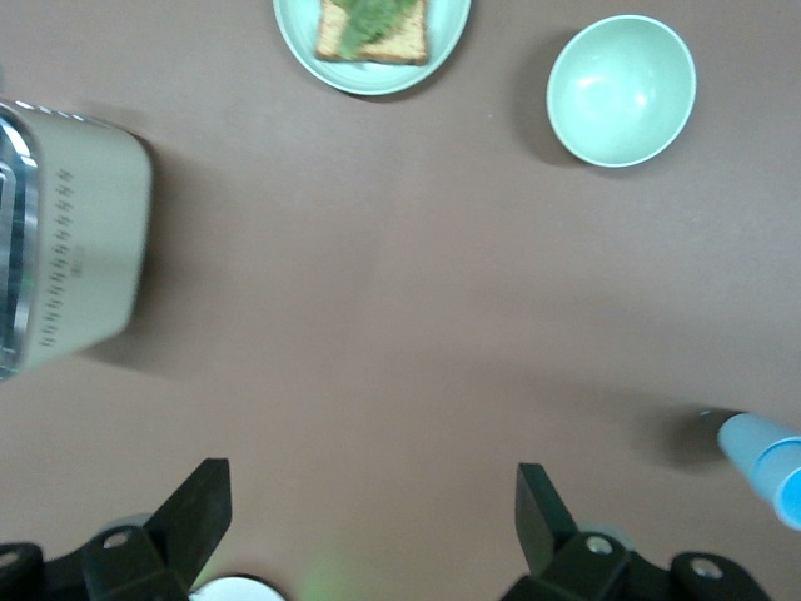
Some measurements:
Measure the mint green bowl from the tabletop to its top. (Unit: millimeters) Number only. 53
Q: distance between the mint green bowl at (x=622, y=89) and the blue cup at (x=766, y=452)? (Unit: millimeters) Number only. 393
